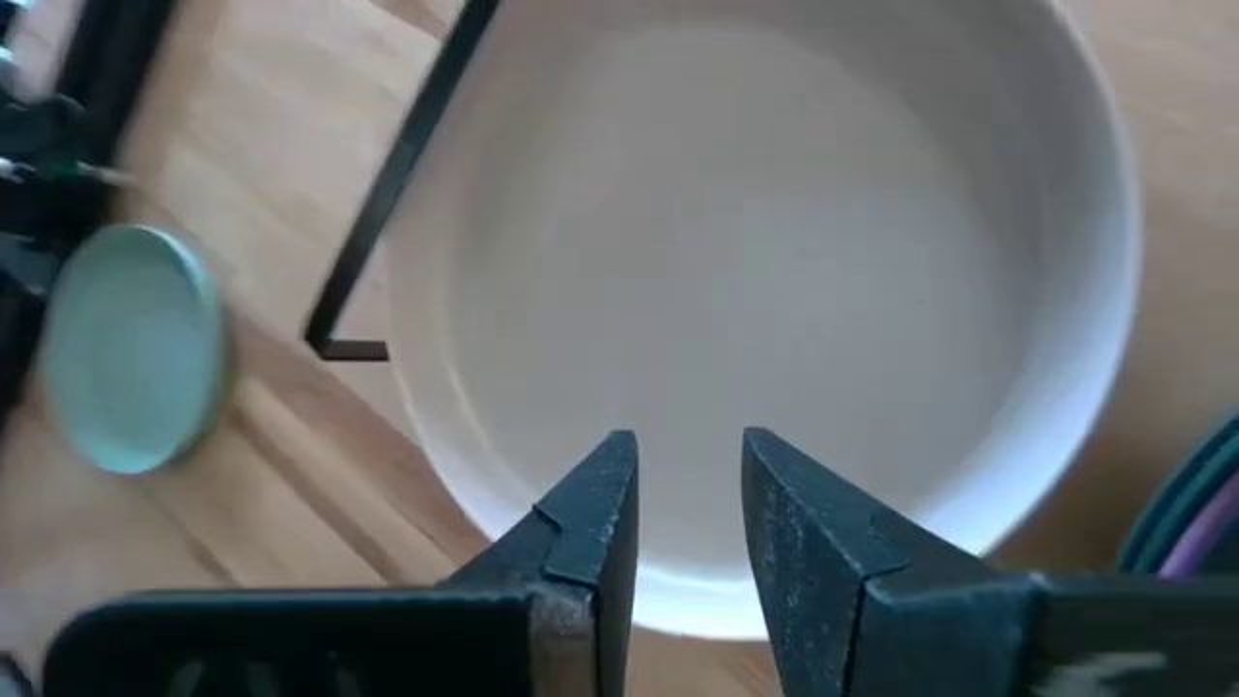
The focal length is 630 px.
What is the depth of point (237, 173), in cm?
46.1
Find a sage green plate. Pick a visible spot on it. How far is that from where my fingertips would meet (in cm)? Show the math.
Where the fingertips would meet: pixel (692, 456), depth ≈ 10.9 cm
Sage green plate: pixel (136, 351), depth ≈ 49.3 cm
Forward = object depth - fingertip depth = 49.3 - 10.9 = 38.4 cm
Right of the fingertips ≈ -40.4 cm
Down from the fingertips ≈ -1.7 cm
Straight-line distance = √(forward² + right² + down²) = √(38.4² + (-40.4)² + (-1.7)²) = 55.8 cm
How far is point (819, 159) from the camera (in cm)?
16.9
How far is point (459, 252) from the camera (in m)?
0.193
